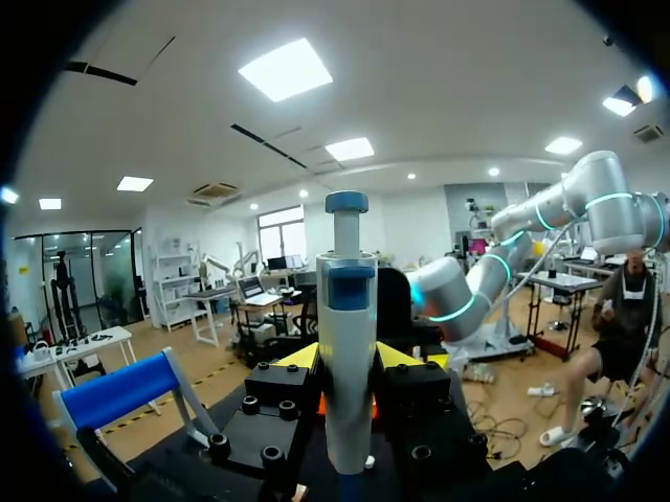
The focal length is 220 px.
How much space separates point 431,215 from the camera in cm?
494.9

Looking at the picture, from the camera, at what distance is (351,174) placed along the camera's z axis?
3.891 meters

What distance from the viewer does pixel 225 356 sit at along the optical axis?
234.7cm

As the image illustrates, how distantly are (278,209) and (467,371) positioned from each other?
230.19 inches

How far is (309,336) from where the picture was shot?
4.906ft

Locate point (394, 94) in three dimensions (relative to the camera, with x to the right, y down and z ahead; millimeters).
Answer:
(473, -1653, 1702)

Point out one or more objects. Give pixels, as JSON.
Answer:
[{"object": "pipette", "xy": [348, 335]}]

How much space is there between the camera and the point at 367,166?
3640 mm

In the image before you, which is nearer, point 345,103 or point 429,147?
point 345,103

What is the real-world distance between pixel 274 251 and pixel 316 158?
3.598 metres

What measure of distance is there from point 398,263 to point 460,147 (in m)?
2.973

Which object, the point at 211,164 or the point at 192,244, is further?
the point at 192,244

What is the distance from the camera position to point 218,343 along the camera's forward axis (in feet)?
8.858

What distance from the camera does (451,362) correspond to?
55.79 inches

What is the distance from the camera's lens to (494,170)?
3674mm

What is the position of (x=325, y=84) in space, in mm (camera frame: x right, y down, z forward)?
(-186, -1561, 1484)

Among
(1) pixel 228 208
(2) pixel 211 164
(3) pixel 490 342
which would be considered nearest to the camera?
(3) pixel 490 342

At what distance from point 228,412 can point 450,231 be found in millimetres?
5361
